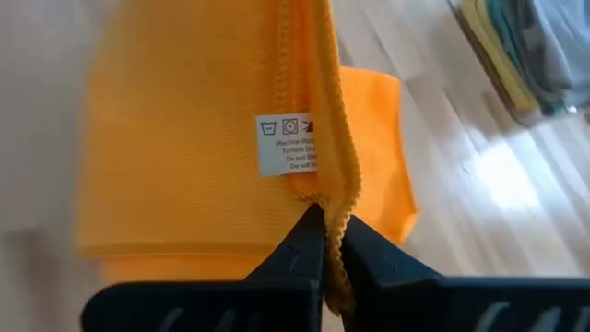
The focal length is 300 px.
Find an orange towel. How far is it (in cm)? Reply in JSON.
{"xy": [207, 64], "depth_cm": 19.2}
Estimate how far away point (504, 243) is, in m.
0.276
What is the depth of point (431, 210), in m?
0.258
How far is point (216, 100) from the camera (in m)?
0.188
